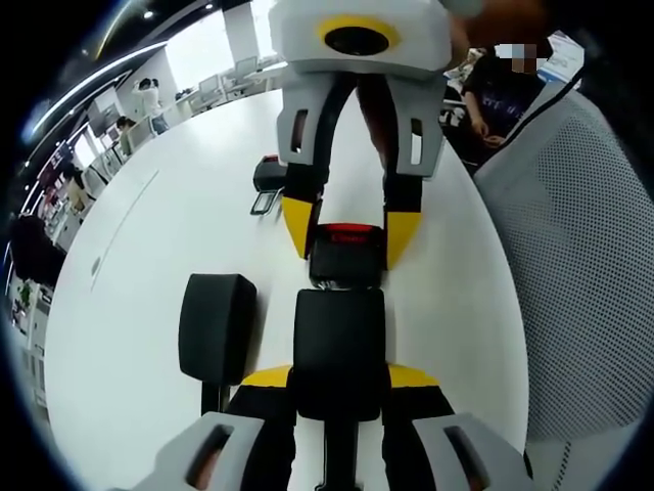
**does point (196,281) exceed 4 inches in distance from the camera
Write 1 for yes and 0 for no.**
1

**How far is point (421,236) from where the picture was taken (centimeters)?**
around 18.0 centimeters

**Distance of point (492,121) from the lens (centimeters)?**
around 63.6 centimeters

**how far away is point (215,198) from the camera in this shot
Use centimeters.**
around 23.0 centimeters

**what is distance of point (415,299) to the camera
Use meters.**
around 0.153 meters

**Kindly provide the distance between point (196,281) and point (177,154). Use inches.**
around 16.4 inches

